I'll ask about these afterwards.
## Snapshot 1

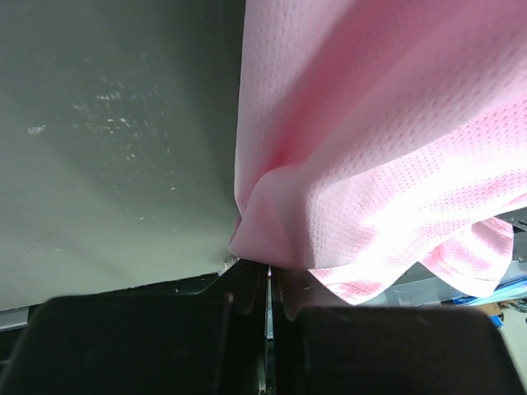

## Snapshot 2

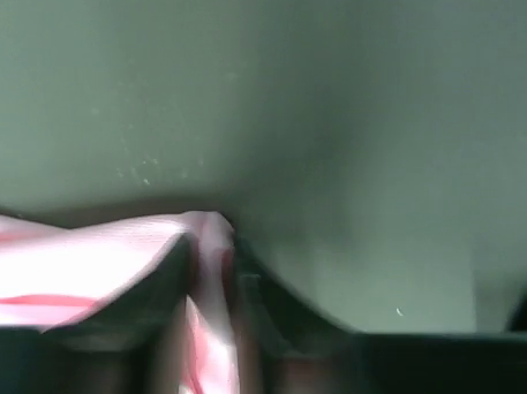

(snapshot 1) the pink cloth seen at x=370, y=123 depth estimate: 72 millimetres.
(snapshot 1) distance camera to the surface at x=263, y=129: 82 millimetres.
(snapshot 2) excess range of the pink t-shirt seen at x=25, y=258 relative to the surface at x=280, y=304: 70 millimetres.
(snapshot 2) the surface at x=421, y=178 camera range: 126 millimetres.
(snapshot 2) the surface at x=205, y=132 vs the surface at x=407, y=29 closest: The surface at x=407, y=29.
